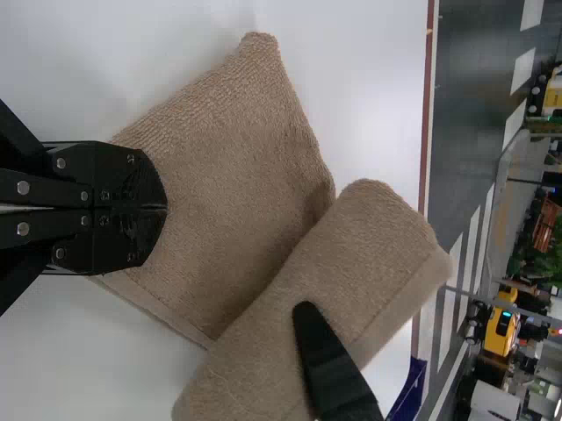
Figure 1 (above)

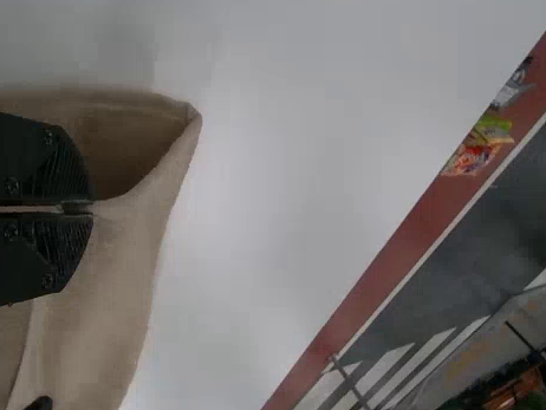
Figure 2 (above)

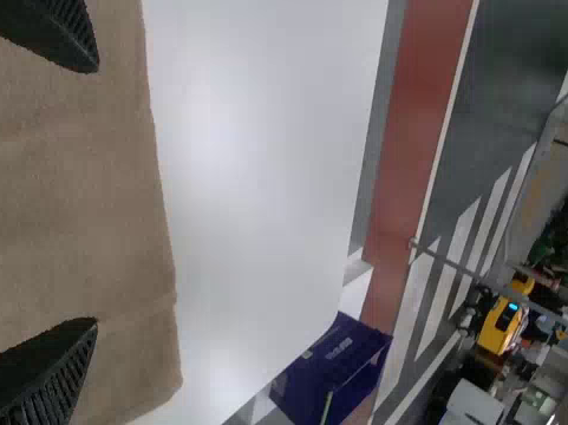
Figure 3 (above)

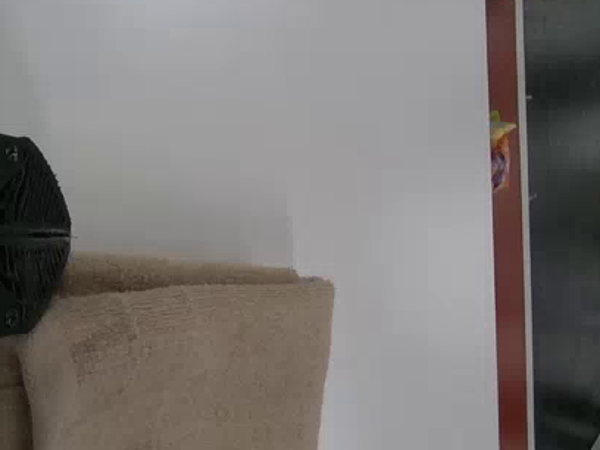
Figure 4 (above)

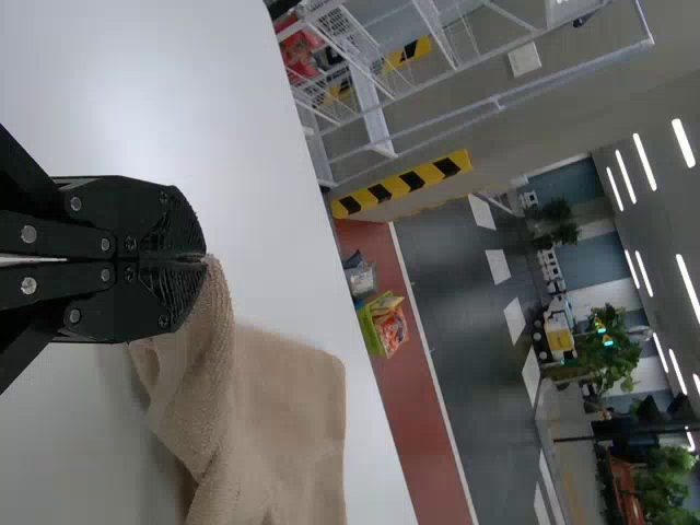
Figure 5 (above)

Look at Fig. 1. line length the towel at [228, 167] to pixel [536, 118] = 29.7 feet.
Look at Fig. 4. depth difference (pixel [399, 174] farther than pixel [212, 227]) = 0.5 feet.
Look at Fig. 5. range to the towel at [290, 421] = 1.3 feet.
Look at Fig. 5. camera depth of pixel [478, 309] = 16.2 feet.
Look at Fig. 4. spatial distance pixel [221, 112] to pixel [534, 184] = 10.3 feet.
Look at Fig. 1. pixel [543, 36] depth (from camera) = 22.4 feet.
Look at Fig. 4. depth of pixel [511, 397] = 10.0 feet.
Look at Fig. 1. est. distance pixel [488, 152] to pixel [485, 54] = 5.4 feet.
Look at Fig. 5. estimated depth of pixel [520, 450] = 15.8 feet.
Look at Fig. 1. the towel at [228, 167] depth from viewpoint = 0.7 feet.
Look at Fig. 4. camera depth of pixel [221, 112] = 1.0 feet.
